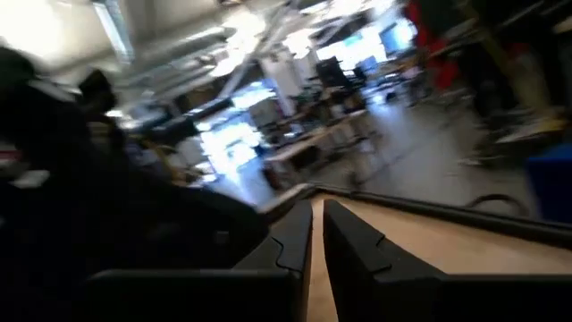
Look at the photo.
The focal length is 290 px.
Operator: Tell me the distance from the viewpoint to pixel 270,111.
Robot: approximately 520.4 centimetres
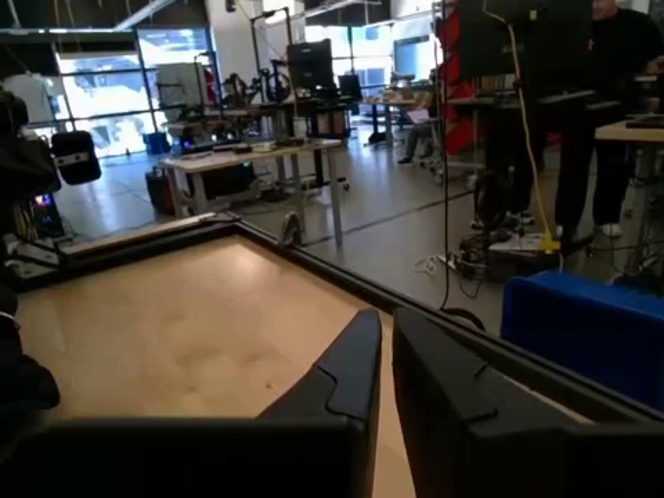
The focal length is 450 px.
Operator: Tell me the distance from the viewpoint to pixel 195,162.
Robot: approximately 302.0 centimetres
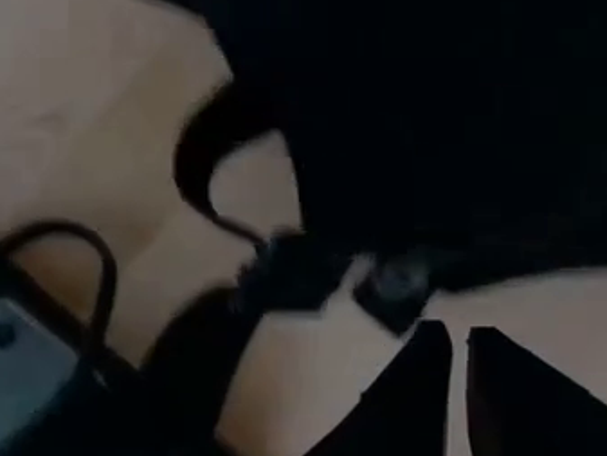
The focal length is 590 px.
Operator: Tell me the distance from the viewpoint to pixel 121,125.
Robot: approximately 24.1 centimetres
